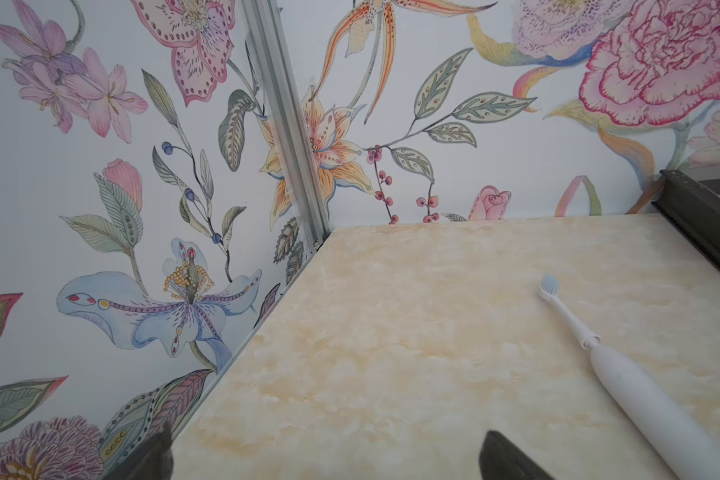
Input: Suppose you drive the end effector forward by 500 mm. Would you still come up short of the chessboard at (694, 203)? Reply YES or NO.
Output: NO
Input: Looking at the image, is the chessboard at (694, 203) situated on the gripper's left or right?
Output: right
